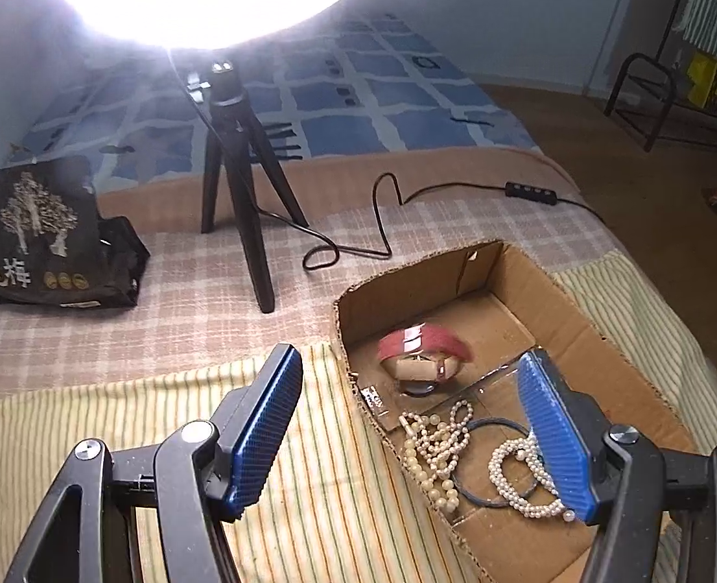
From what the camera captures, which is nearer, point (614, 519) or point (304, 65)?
point (614, 519)

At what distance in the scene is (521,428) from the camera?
0.272 m

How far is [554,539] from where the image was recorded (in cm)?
21.5

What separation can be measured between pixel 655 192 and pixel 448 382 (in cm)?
136.9

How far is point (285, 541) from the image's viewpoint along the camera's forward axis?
22.4 centimetres

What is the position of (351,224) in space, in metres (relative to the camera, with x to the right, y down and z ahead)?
(-0.008, -0.071, 0.417)

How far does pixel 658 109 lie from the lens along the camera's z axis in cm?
168.3

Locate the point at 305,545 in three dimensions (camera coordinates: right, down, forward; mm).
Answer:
(-40, 167, 223)

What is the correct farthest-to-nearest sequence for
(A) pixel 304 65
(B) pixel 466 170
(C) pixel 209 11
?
(A) pixel 304 65 > (B) pixel 466 170 > (C) pixel 209 11

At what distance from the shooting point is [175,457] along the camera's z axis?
7.3cm

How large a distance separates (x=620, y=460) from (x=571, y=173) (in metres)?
1.331

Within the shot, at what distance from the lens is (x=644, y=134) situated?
134.2 centimetres

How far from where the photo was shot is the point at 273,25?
0.216 m

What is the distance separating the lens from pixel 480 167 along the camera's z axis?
1.653 ft

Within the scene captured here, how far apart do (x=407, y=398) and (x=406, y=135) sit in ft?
1.401

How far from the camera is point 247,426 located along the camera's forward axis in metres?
0.085

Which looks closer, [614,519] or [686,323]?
[614,519]

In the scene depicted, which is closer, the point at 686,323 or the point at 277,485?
the point at 277,485

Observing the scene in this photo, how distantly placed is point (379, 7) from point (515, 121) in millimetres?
985

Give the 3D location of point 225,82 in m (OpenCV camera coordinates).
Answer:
(-0.100, -0.145, 0.246)

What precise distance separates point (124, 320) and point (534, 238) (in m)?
0.435

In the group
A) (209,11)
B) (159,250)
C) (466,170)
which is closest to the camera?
(209,11)

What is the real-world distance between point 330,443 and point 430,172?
1.172ft
